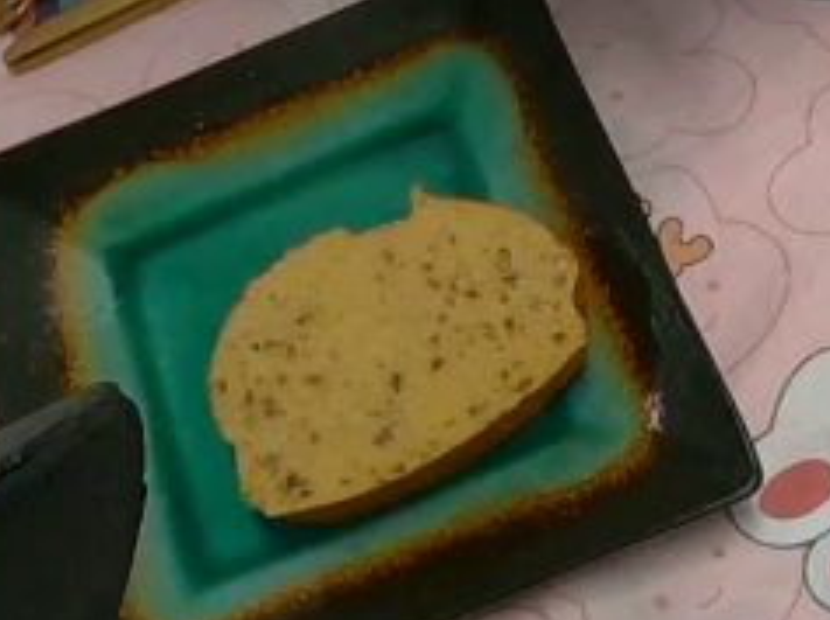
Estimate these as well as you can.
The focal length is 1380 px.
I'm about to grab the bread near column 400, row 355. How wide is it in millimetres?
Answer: 76
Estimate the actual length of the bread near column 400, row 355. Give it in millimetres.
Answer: 111
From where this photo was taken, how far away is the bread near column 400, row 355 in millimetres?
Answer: 388
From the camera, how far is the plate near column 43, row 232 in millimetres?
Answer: 444
